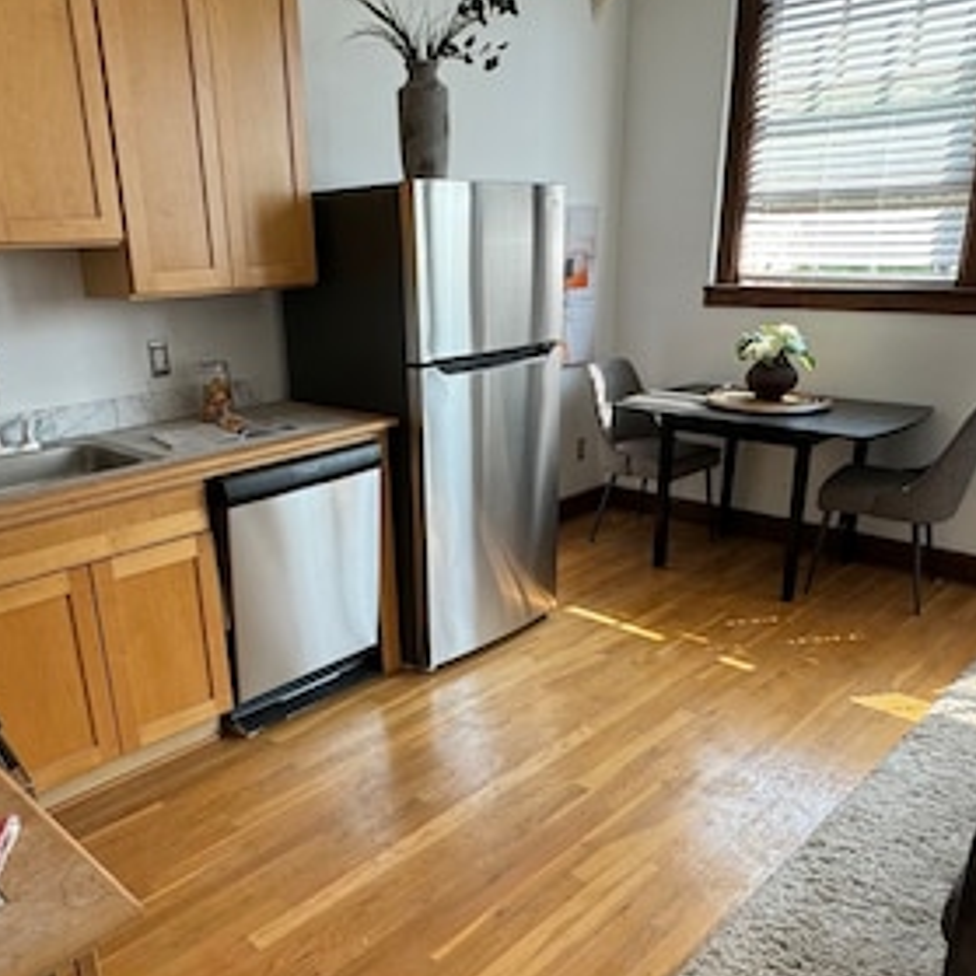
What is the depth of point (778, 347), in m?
3.615
